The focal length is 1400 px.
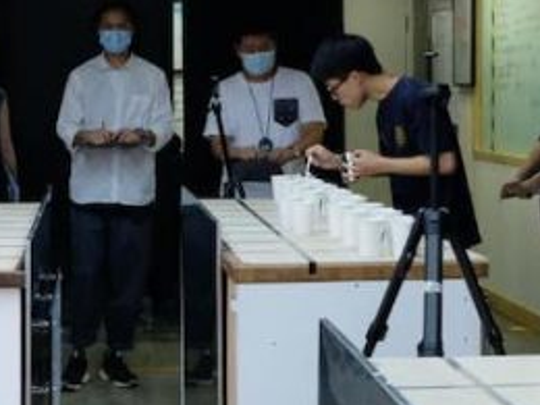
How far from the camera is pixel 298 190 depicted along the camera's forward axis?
4273 millimetres

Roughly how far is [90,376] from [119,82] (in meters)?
1.30

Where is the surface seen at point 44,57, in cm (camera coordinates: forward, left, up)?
(794, 128, 83)

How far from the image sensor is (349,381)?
2.05 m

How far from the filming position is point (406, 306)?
11.2ft

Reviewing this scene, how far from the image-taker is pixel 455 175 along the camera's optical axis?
13.0 feet

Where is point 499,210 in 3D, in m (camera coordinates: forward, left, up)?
(7.85, -1.25, -0.05)

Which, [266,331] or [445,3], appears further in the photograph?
[445,3]

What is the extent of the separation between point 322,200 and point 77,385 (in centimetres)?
223

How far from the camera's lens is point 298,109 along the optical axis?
6.08m

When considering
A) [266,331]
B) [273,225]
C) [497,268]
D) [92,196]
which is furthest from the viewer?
[497,268]

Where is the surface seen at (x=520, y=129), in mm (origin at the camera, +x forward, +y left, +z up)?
(7561, -1315, 383)

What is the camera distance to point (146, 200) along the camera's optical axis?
5977 millimetres

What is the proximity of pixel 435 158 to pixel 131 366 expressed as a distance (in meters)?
3.86

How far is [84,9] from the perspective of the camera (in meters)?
7.98

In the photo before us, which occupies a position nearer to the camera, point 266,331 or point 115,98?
point 266,331

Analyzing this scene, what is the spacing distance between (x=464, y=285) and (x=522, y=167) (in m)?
3.75

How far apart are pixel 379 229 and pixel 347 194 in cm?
80

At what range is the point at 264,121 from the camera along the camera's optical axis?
239 inches

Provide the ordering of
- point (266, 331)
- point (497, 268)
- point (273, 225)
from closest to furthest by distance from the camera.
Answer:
point (266, 331)
point (273, 225)
point (497, 268)

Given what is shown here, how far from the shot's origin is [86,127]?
237 inches

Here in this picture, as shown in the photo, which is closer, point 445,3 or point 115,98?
point 115,98

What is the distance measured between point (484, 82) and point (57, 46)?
96.6 inches
